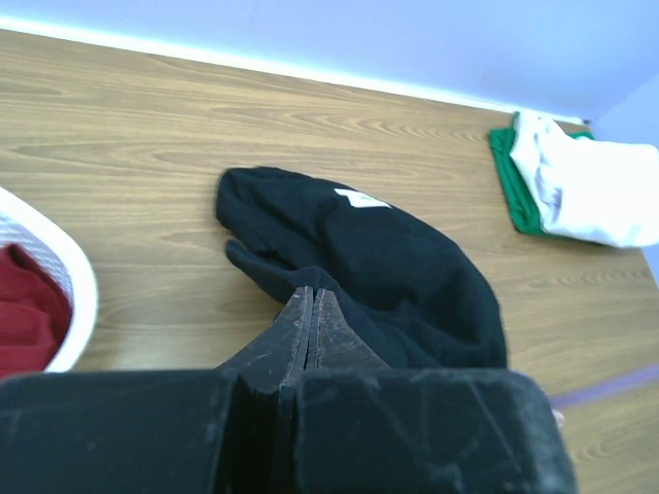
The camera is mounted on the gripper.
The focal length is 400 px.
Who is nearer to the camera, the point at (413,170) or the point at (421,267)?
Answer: The point at (421,267).
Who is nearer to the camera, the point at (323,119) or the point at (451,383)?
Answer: The point at (451,383).
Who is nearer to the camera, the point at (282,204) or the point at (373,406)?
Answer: The point at (373,406).
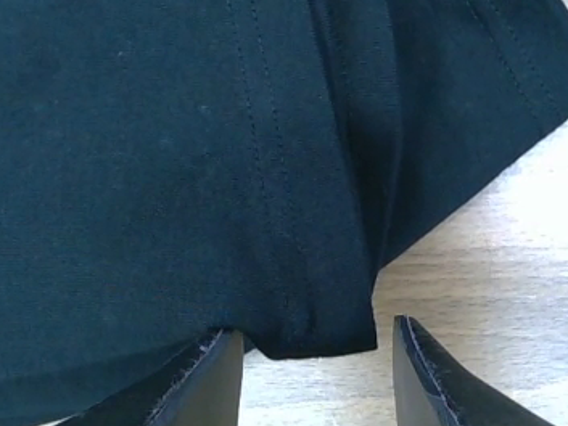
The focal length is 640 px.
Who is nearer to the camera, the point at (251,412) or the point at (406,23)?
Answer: The point at (406,23).
